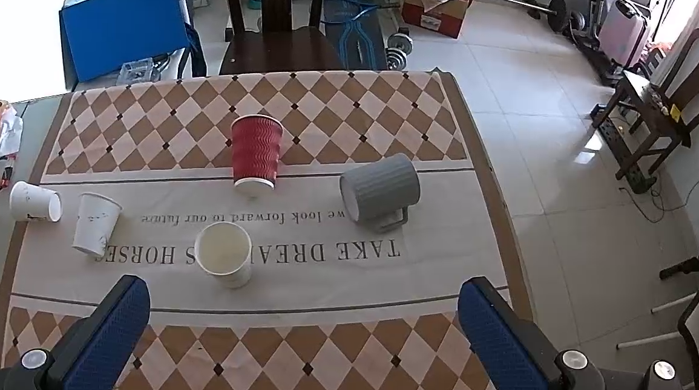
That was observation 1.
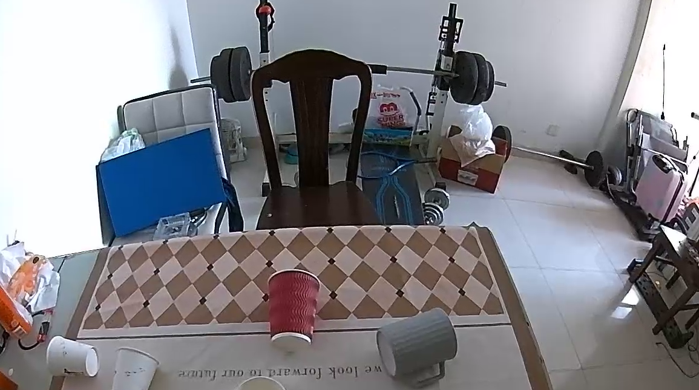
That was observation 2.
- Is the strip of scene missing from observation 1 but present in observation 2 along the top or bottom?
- Top.
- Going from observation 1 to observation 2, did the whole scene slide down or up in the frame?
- Down.
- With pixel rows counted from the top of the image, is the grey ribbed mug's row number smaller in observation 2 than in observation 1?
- No.
